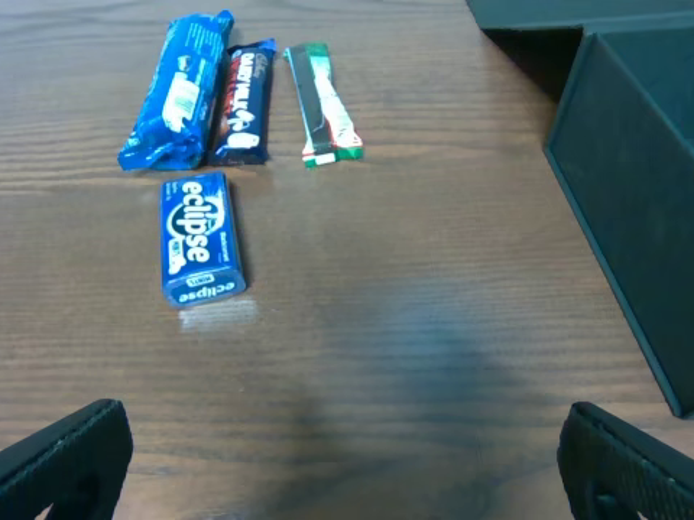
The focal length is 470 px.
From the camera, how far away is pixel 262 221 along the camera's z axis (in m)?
0.281

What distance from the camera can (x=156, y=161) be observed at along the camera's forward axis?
30.3 centimetres

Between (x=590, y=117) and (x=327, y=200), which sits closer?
(x=590, y=117)

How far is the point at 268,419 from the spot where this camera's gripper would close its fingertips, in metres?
0.125

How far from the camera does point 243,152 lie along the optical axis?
299mm

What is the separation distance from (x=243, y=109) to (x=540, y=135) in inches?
7.95

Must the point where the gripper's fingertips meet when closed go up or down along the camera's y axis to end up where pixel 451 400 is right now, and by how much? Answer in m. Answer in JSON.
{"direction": "down", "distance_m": 0.029}

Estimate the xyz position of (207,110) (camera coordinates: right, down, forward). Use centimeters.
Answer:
(-9.2, -9.8, 30.7)

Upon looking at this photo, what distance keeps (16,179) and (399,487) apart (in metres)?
0.313

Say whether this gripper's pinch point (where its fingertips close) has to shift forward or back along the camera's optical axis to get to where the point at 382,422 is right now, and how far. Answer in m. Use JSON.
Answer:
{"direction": "forward", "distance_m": 0.111}

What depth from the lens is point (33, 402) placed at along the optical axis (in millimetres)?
217

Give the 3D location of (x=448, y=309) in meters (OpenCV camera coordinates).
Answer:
(0.052, 0.025, 0.239)

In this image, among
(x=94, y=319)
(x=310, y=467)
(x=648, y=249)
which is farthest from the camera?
(x=94, y=319)

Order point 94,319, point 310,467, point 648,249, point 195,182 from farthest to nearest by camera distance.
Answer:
point 195,182, point 94,319, point 648,249, point 310,467

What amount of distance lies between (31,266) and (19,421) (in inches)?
3.74

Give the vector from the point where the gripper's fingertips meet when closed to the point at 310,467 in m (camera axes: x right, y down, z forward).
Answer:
(-0.013, 0.053, 0.101)

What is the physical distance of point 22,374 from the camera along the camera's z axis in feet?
0.743

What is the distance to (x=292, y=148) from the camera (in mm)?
321

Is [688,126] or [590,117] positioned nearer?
[590,117]

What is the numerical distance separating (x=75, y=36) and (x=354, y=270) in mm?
380

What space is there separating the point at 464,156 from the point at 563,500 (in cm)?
20.5

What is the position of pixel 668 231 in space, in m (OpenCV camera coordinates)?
(0.140, -0.012, 0.205)

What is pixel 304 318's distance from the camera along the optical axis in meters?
0.240

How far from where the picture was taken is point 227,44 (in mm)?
372

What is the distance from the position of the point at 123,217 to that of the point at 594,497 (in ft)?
0.930

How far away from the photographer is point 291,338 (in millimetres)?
233

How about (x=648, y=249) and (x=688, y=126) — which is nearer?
(x=648, y=249)
